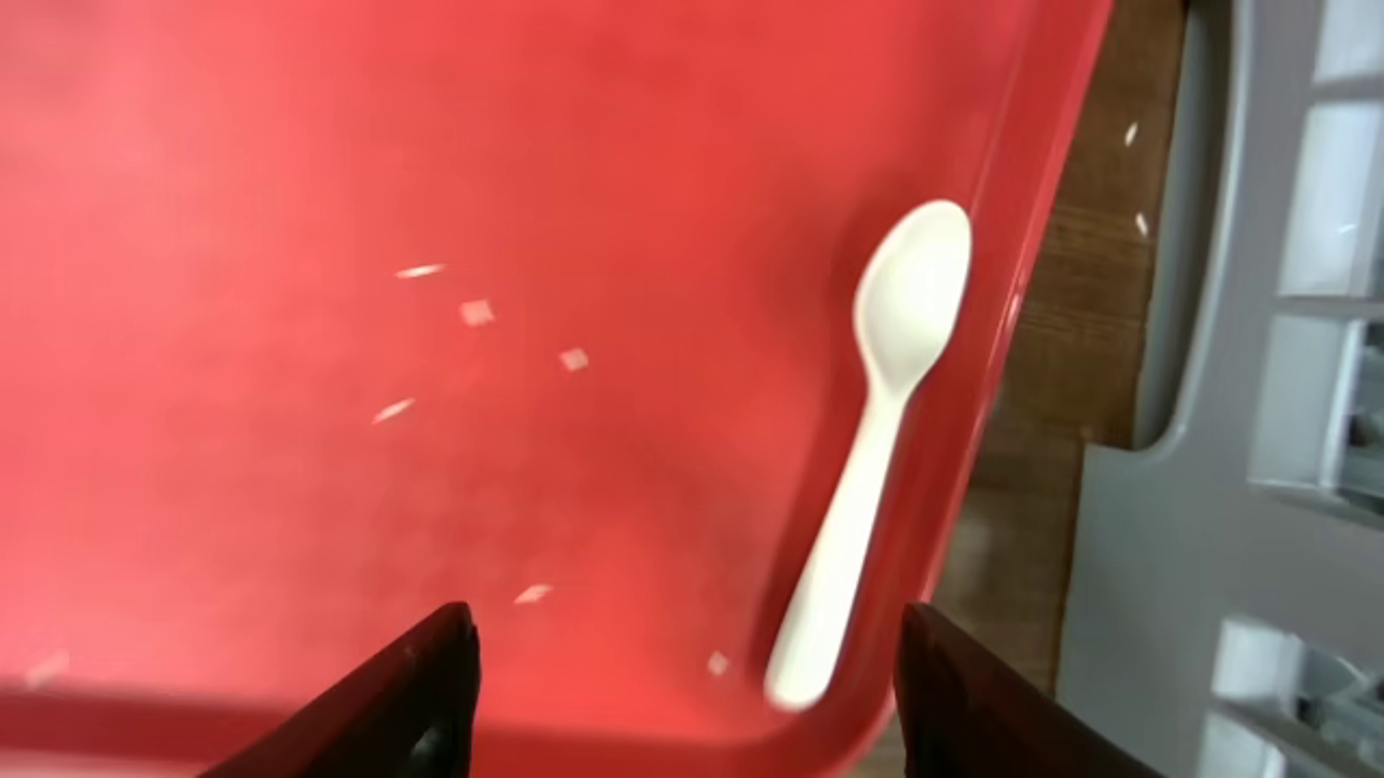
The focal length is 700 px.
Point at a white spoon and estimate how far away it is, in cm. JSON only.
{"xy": [911, 290], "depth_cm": 20.3}
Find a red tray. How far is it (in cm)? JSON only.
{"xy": [645, 163], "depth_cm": 18.8}
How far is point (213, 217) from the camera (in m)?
0.167
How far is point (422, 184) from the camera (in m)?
0.176
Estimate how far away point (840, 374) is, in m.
0.211
